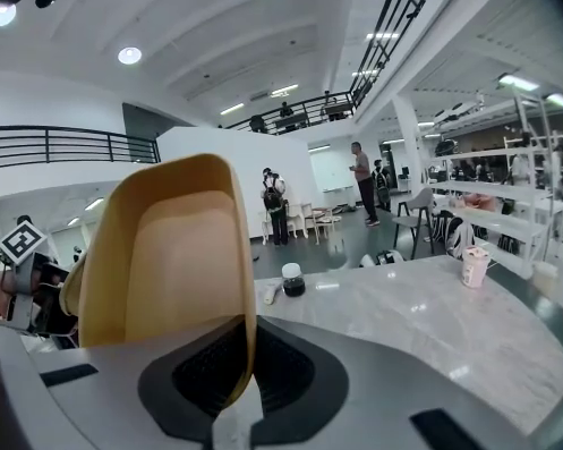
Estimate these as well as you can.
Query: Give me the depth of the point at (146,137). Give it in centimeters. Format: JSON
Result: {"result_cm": 373.5}
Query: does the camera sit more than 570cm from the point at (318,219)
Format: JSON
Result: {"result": false}
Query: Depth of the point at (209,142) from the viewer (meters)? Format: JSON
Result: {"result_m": 3.767}
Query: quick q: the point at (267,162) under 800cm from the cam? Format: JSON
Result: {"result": true}
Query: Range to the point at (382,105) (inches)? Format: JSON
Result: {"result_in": 119.0}
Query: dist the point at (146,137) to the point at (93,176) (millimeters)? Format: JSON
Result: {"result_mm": 2123}
